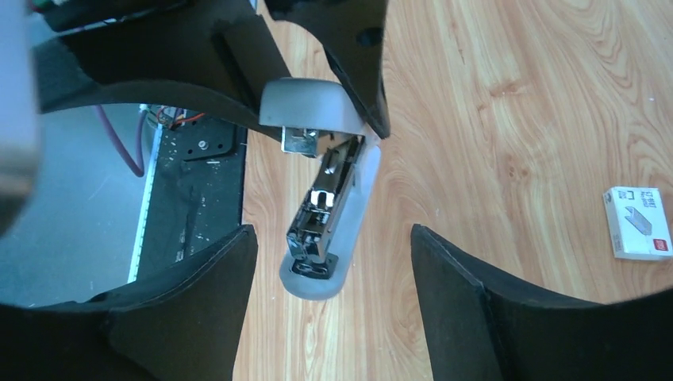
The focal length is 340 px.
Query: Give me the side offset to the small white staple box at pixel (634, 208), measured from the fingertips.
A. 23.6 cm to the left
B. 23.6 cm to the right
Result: B
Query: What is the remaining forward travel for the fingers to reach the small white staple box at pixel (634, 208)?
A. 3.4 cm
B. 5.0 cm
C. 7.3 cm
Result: C
